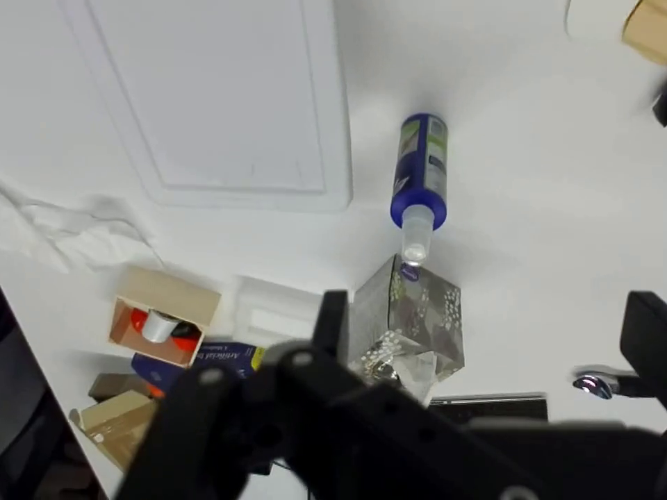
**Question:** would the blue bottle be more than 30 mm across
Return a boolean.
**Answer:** true

